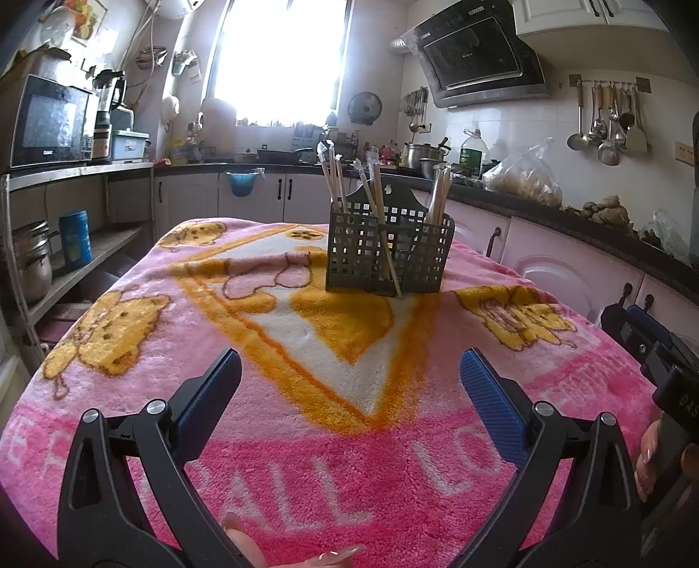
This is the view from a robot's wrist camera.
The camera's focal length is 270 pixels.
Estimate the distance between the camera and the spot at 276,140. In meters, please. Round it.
Roughly 1.9 metres
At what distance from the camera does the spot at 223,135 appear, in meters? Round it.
Roughly 1.7 metres
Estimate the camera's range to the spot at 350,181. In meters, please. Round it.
Roughly 1.6 metres
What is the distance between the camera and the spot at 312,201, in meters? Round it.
Roughly 1.6 metres
